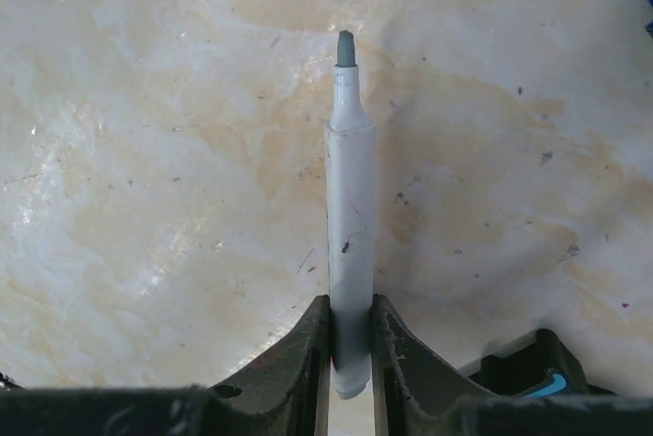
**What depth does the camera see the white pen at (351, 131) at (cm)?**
Roughly 10.2 centimeters.

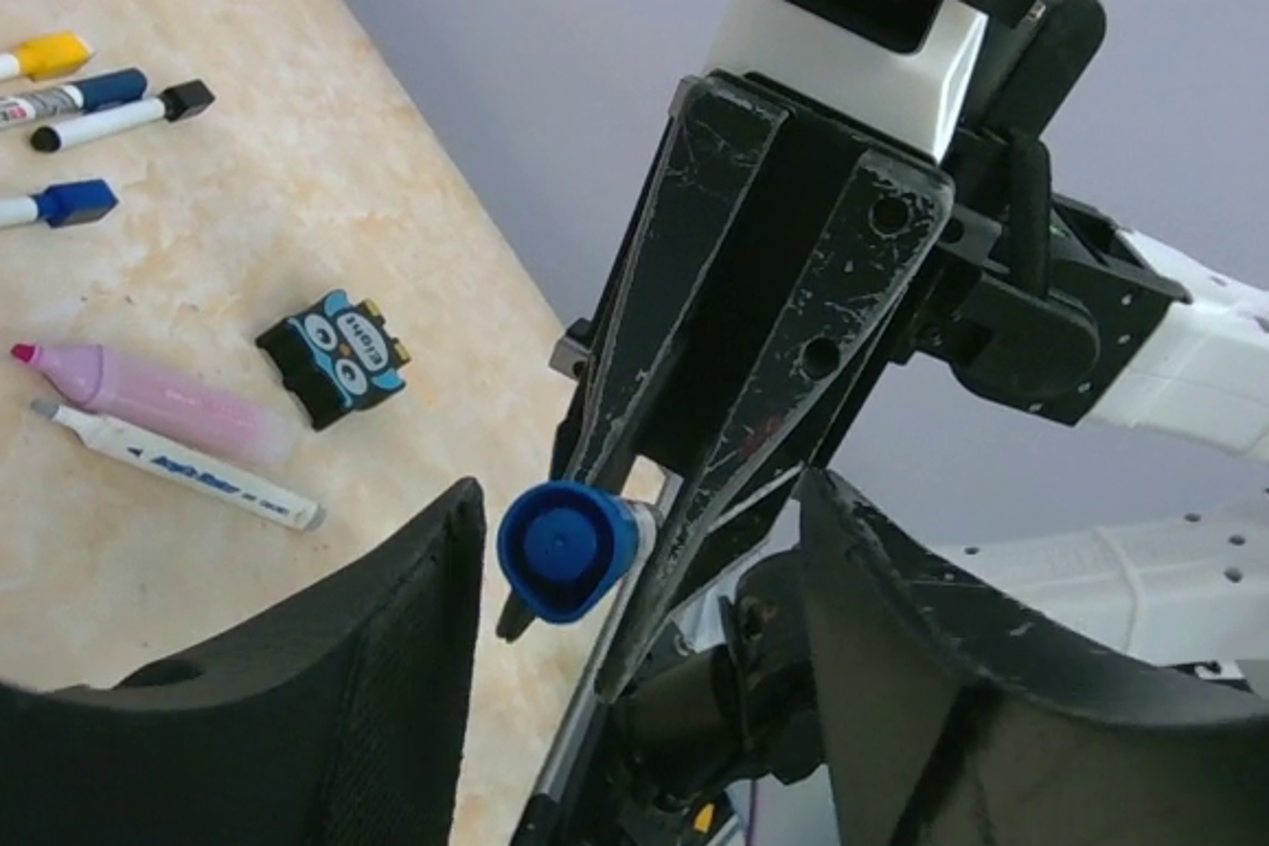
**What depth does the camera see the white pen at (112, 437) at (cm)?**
Roughly 30.7 centimeters.

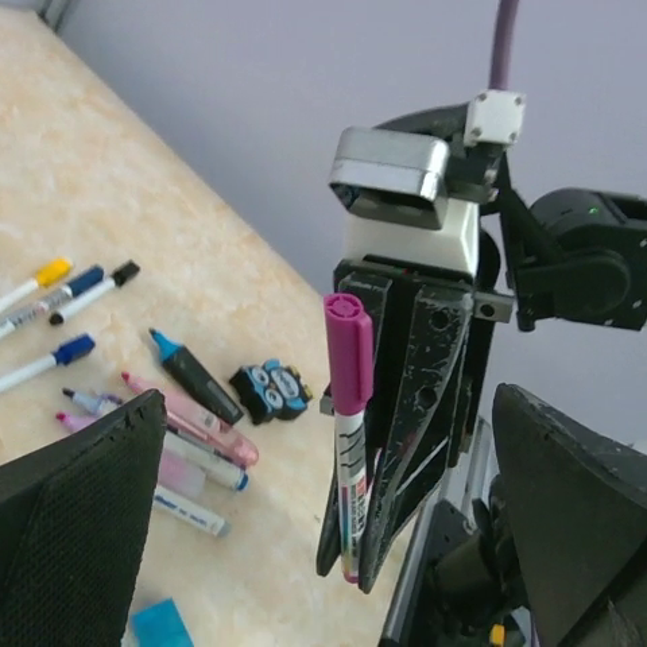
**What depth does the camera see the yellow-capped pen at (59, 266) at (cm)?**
Roughly 43.5 centimeters.

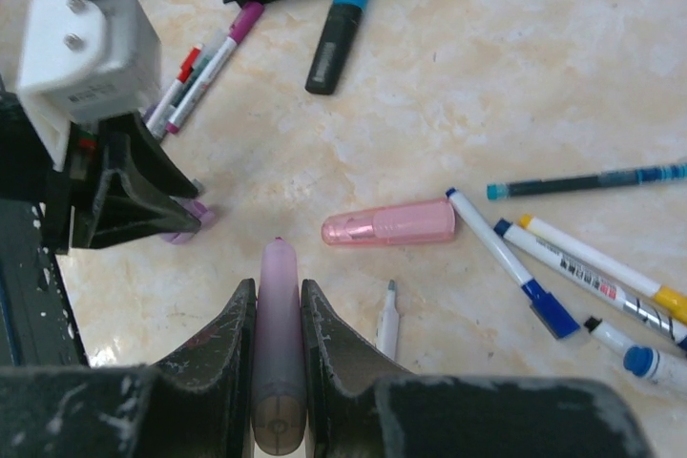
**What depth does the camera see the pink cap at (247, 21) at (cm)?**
Roughly 36.7 centimeters.

